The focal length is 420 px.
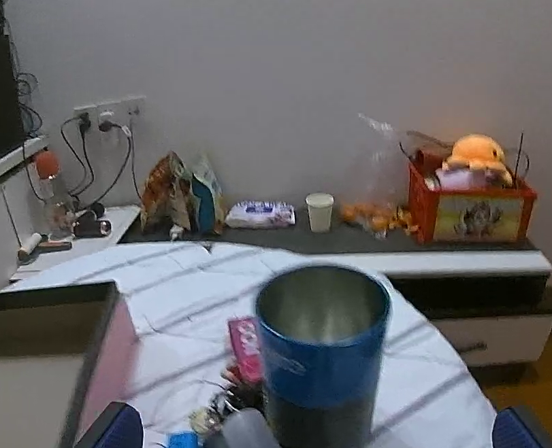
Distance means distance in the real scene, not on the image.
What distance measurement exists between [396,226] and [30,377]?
104.0cm

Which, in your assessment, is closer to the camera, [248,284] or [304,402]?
[304,402]

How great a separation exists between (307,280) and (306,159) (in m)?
1.03

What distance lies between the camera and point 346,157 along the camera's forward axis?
120.5cm

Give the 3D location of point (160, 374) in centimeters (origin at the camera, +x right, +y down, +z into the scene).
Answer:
(-9.0, 11.2, 29.5)

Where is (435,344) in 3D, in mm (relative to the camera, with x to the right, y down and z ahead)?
(124, 92, 300)

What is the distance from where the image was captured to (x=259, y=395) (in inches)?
9.55

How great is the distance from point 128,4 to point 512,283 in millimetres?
1309

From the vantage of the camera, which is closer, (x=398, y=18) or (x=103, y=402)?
(x=103, y=402)

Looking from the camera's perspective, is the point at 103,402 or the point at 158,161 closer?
the point at 103,402

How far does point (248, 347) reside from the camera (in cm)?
28.0

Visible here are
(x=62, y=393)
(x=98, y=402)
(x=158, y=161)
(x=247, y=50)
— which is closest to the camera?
(x=98, y=402)

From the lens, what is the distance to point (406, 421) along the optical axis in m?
0.24

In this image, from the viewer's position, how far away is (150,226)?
48.54 inches

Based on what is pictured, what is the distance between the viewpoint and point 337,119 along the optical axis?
3.802ft

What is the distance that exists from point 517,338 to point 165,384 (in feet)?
3.47

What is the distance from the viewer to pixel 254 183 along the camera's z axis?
4.135ft

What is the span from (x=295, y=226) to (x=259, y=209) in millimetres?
123

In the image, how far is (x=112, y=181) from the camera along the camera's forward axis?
1.28 m

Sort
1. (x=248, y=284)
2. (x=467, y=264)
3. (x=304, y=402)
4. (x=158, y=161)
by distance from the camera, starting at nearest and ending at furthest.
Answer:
(x=304, y=402)
(x=248, y=284)
(x=467, y=264)
(x=158, y=161)

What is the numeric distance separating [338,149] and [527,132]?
597 millimetres

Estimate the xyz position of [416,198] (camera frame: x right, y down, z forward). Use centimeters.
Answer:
(39.0, -7.9, 112.4)

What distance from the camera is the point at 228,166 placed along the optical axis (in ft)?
4.07
